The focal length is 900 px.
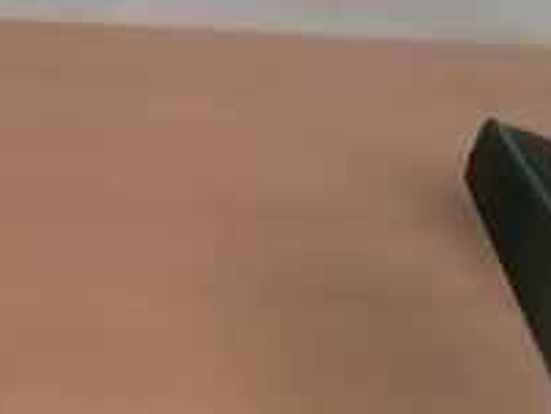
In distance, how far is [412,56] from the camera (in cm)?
93.6

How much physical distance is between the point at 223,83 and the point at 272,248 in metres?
0.244

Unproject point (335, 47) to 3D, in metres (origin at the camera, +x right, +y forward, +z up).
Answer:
(0.057, 0.925, 0.160)

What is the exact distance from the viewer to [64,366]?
0.497 meters

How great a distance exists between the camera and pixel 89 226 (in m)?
0.608

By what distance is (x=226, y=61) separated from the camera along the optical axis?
0.860m

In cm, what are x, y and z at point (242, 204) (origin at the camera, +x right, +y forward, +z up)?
(-2.6, 66.4, 0.2)

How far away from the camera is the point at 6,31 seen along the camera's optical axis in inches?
33.20

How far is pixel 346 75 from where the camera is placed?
879 mm

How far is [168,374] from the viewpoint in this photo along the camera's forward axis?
20.01 inches

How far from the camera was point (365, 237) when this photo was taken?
0.660 m

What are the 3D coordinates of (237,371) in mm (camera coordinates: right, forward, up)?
(-23, 522, -95)

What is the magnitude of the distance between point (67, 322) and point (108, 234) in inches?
3.72

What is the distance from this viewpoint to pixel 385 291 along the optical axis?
2.001ft

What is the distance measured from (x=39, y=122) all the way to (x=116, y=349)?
0.267 metres
